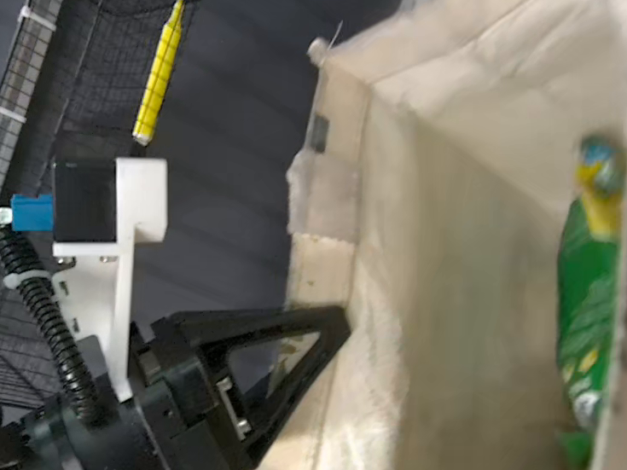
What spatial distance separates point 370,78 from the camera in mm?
304

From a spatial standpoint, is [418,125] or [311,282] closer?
[311,282]

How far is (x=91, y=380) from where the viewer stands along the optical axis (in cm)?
20.5

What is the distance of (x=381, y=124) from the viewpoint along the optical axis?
0.307m

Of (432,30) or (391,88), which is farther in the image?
(391,88)

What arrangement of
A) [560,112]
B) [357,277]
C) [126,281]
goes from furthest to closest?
[560,112] → [357,277] → [126,281]

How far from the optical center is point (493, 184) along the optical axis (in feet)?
1.213

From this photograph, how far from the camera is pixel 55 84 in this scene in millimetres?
562

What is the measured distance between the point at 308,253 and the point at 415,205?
0.066 meters

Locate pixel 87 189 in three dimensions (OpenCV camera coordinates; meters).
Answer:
(-0.089, -0.017, 0.216)

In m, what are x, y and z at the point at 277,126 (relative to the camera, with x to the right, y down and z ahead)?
(-0.051, -0.121, 0.732)

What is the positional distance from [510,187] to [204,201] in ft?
1.268

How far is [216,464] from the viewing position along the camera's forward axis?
210 mm

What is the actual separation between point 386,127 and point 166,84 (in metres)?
0.261

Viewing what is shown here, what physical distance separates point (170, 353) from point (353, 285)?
10.1cm

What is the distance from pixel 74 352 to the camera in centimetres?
20.4

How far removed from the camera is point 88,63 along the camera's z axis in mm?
581
